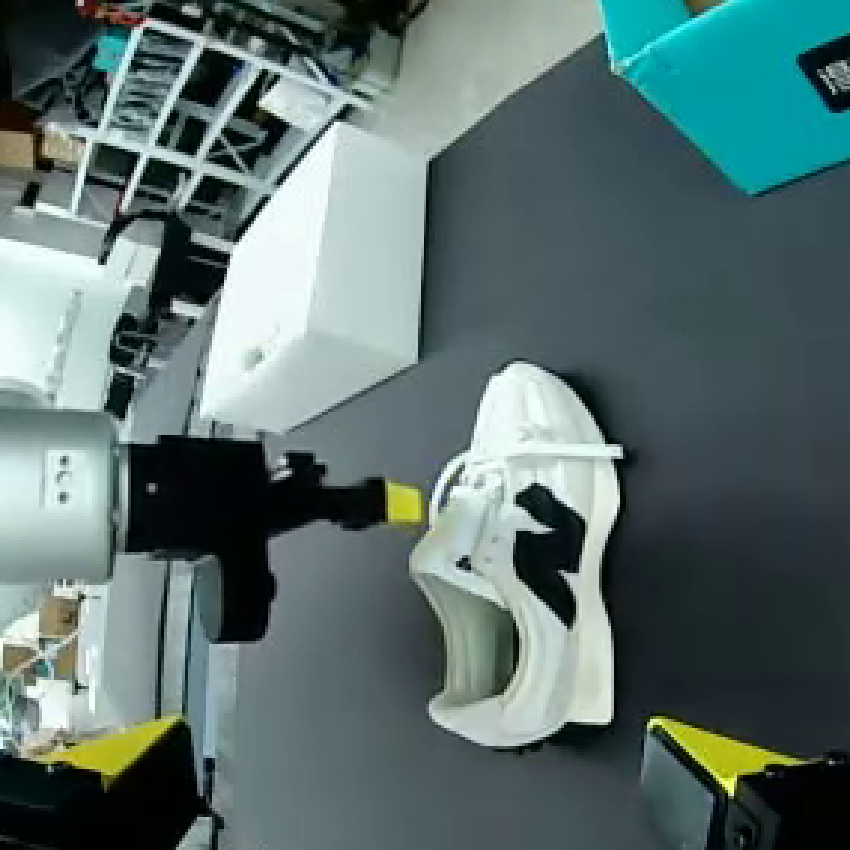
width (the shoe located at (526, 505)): 0.132 m
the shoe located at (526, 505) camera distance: 0.422 m
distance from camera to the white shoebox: 0.619 m
